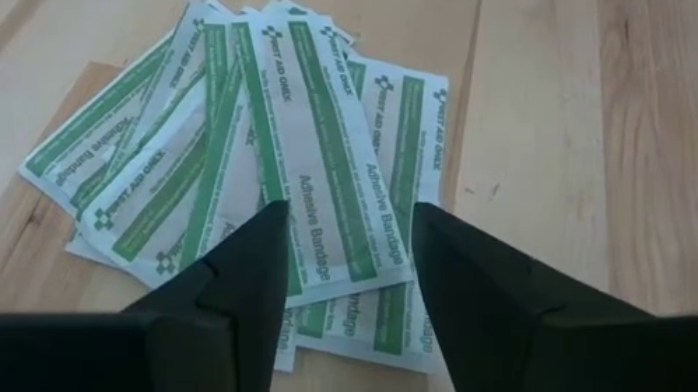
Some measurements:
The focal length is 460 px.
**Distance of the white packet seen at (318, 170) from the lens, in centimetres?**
13.7

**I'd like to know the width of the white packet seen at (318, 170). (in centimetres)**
3.5

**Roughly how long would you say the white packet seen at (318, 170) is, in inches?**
3.6

